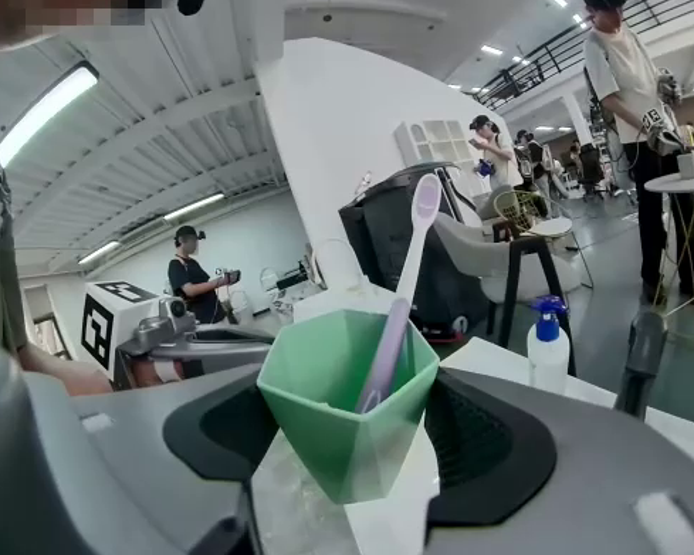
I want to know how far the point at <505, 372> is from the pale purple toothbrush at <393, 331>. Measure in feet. approx. 1.4ft
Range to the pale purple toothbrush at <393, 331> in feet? approx. 0.3ft
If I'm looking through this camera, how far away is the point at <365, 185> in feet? approx. 4.4ft
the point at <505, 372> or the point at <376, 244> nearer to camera the point at <505, 372>
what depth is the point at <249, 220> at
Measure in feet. approx. 13.4ft
